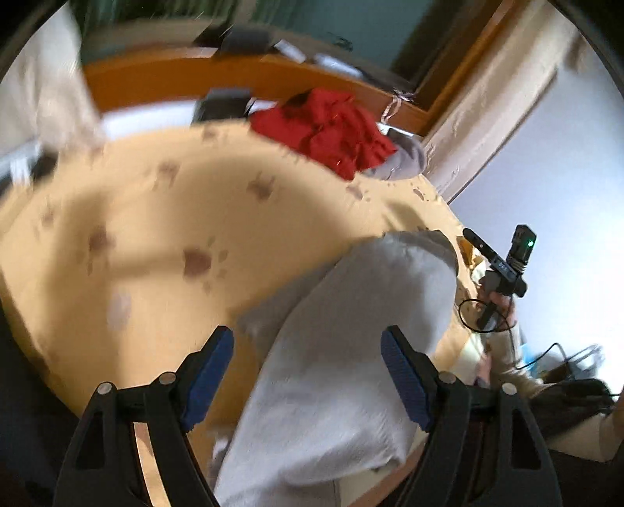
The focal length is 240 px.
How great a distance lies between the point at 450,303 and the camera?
0.317 meters

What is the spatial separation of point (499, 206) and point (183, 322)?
245.2 centimetres

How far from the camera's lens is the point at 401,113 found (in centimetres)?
65.6

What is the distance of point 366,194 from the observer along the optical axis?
470 mm

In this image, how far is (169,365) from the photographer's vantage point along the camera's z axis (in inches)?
7.33

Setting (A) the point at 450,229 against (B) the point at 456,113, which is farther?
(B) the point at 456,113

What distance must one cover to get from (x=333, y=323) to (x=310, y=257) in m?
0.114

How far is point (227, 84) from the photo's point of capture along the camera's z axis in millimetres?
361

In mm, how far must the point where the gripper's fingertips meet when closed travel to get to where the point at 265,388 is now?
77

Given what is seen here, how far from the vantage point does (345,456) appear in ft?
0.517

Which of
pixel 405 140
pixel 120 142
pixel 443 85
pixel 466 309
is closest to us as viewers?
pixel 120 142

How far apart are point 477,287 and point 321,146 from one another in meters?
0.479

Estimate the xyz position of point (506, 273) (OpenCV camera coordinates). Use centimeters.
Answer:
(32.0, 1.6, 28.9)

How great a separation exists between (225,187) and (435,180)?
93.3 cm

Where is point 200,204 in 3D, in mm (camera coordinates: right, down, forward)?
(-148, -81, 300)

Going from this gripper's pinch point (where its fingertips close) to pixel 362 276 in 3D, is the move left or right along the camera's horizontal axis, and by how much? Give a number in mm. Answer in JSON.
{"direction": "right", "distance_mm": 66}

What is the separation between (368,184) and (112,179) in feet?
1.622

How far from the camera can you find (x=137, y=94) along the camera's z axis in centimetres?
27.1

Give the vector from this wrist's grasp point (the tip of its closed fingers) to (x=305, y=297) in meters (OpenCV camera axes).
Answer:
(-0.003, 0.002, 0.129)

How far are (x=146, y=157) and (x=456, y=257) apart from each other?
0.589 metres

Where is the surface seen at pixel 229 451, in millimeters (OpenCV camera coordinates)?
(-55, 130, 122)

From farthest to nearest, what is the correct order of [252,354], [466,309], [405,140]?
[405,140] → [466,309] → [252,354]

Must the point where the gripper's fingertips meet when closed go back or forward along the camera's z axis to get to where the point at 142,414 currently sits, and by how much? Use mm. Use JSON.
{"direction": "back", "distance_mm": 75}

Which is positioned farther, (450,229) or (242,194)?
(450,229)

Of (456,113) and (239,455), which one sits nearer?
(239,455)

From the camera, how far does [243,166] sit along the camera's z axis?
0.372 m

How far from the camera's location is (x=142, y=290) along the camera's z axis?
0.211 m
